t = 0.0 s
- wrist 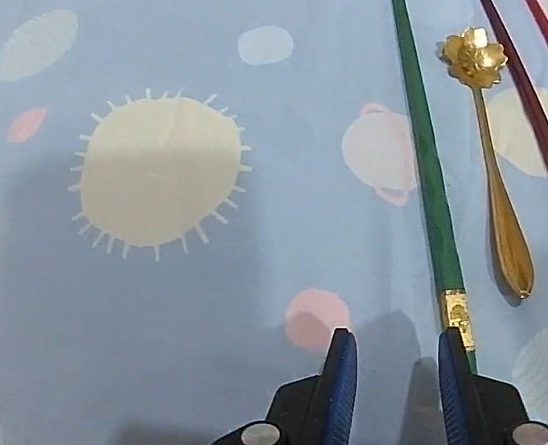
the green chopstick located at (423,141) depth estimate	17.0 cm
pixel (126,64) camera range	19.7 cm
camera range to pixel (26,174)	17.4 cm
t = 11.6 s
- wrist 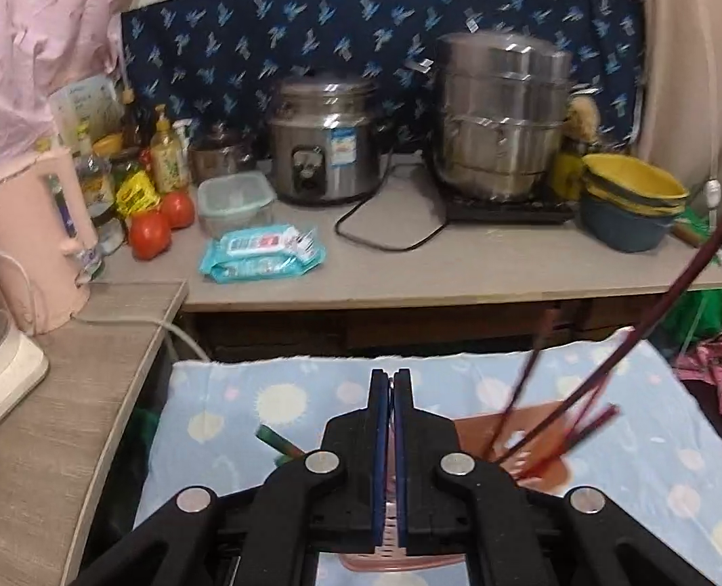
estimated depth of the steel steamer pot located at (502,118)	66.7 cm
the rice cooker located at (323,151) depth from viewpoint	77.3 cm
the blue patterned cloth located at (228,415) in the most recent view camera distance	45.0 cm
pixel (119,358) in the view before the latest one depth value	14.1 cm
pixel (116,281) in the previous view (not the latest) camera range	15.2 cm
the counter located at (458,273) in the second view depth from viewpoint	65.9 cm
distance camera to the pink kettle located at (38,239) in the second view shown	45.2 cm
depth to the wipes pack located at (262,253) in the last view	64.2 cm
